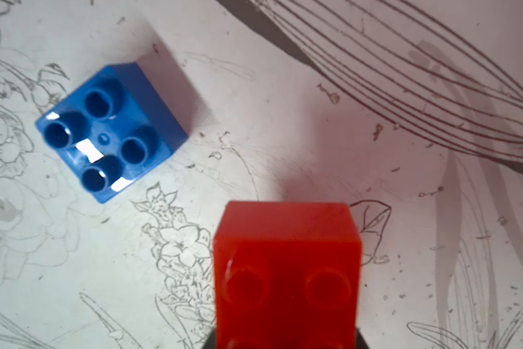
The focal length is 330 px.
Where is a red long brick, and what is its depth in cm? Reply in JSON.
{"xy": [286, 305], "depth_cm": 7.0}
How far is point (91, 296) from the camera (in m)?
0.14
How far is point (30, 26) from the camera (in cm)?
11.2
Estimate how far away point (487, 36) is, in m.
0.11
